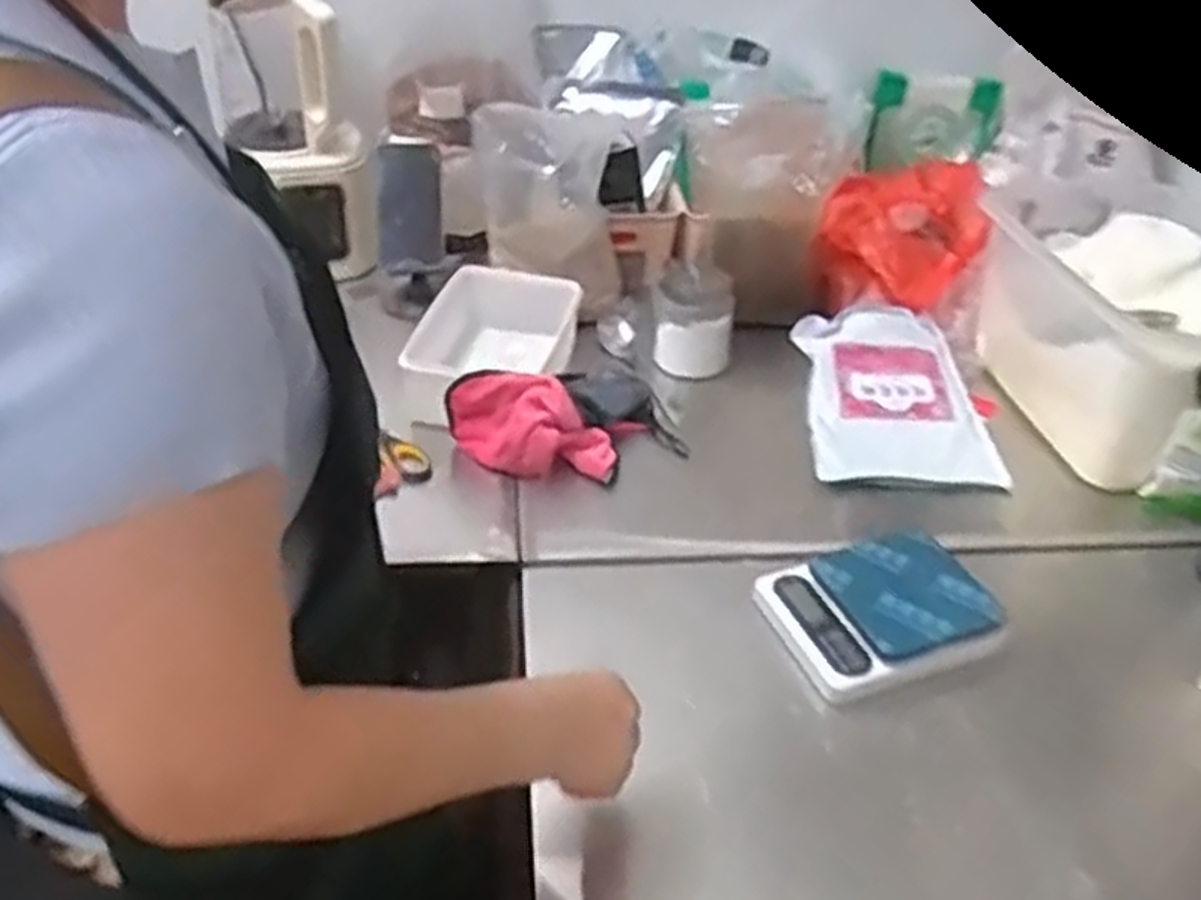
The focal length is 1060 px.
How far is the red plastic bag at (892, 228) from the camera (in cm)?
128.2
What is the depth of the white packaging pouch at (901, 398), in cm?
113.3
